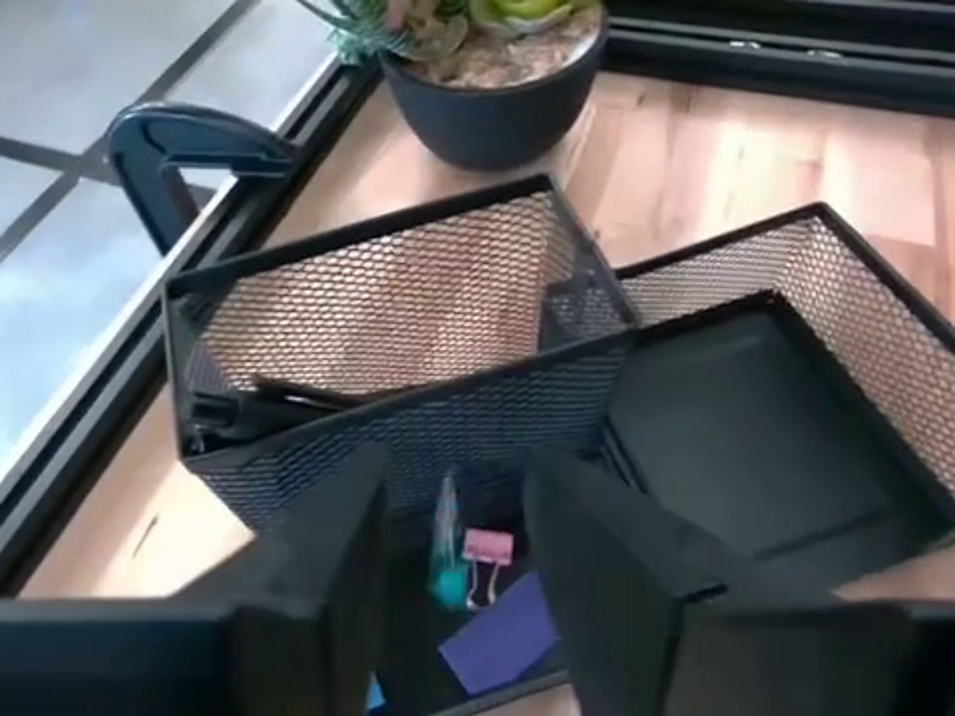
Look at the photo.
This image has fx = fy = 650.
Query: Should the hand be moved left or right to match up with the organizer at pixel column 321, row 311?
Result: left
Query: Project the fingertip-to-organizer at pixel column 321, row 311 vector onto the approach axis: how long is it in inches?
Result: 3.1 inches
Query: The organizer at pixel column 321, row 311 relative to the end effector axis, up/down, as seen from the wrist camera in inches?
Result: up by 0.3 inches
